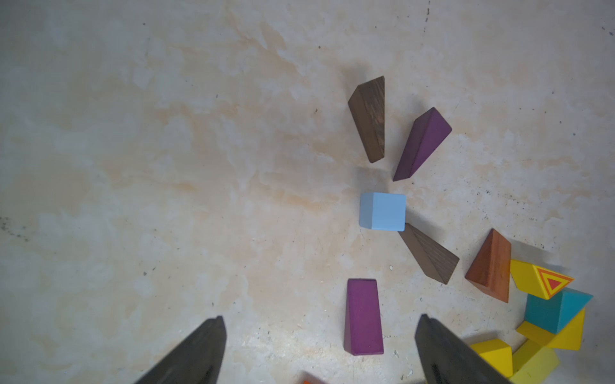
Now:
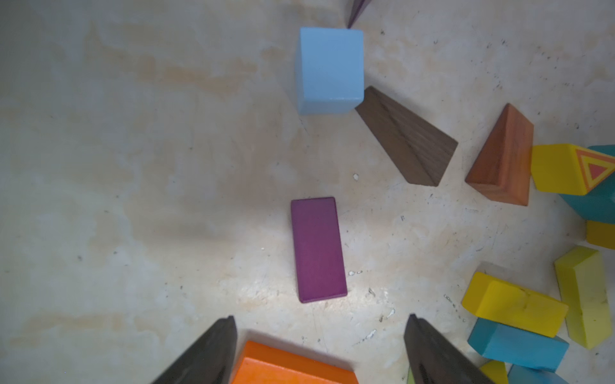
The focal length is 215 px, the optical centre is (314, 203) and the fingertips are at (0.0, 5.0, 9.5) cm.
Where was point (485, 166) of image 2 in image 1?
[478, 271]
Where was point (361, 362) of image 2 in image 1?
out of view
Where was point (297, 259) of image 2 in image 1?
[348, 321]
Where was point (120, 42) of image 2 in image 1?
[268, 181]
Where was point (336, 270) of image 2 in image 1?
[375, 333]
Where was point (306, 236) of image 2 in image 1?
[355, 304]
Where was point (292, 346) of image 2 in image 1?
out of view
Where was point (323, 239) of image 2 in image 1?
[368, 309]
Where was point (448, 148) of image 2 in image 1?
[453, 261]
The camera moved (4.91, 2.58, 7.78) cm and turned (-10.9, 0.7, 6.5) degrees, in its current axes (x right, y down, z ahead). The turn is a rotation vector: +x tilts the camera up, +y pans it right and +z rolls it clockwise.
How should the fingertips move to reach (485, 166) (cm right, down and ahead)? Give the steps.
Same point in image 1: (478, 271)
Lens distortion: small, but non-square pixels can throw off triangulation
Depth by eye ~ 14.6 cm
Right of the camera ~ 11.5 cm
Down from the camera ~ -2.4 cm
From the fingertips = (right, down, depth) - fingertips = (11.5, -2.4, 14.6) - (0.0, 5.0, 9.5) = (11.5, -7.4, 5.1) cm
Would the fingertips close on that exact spot? no
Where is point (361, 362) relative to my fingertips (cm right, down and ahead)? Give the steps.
Same point in image 1: out of view, so can't triangulate
Depth by eye ~ 16.5 cm
Right of the camera ~ 3.5 cm
Down from the camera ~ 11.4 cm
From the fingertips = (right, down, depth) - fingertips = (3.5, 11.4, 16.5) - (0.0, 5.0, 9.5) = (3.5, 6.4, 7.0) cm
Would the fingertips close on that exact spot? no
